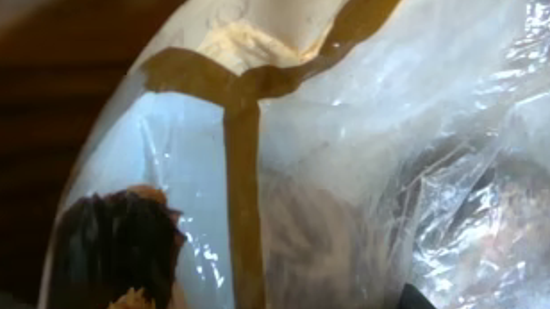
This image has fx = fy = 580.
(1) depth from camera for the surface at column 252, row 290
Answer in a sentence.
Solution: The depth of the surface at column 252, row 290 is 7.1 centimetres.
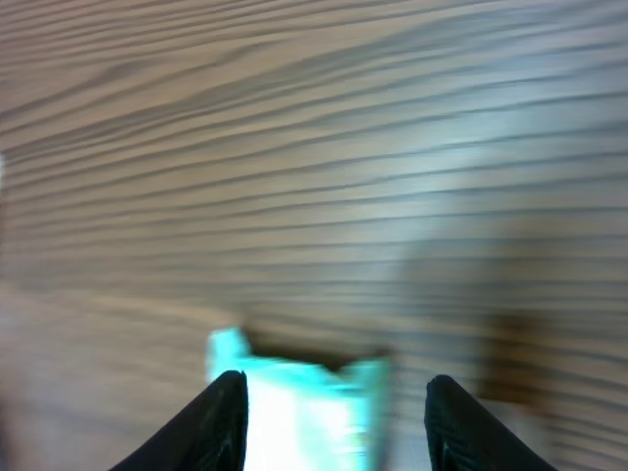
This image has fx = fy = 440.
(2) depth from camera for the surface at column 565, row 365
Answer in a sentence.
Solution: The depth of the surface at column 565, row 365 is 16.0 centimetres.
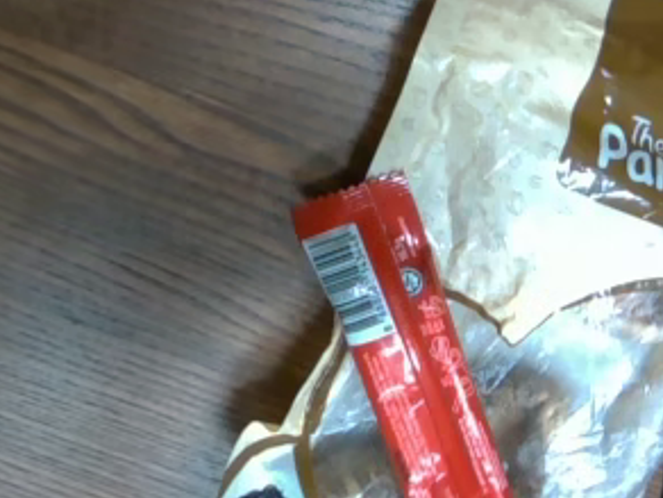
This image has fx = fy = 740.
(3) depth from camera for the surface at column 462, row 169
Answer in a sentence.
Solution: The depth of the surface at column 462, row 169 is 20.2 centimetres.
